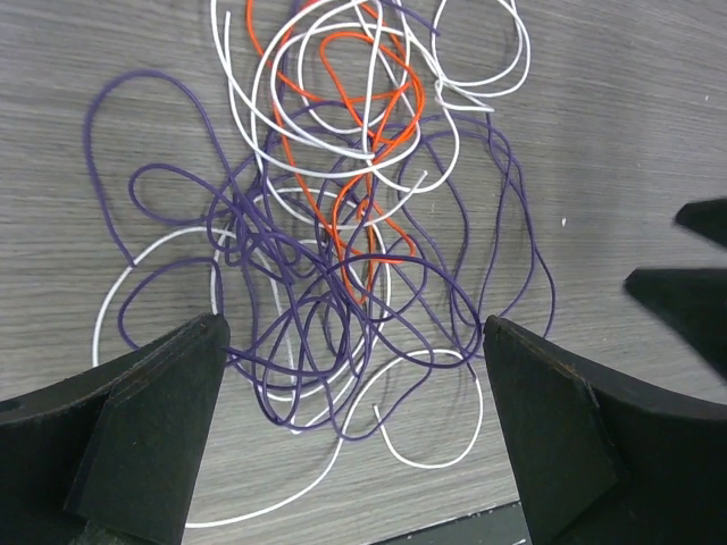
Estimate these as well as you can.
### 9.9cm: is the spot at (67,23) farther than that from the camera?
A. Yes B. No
A.

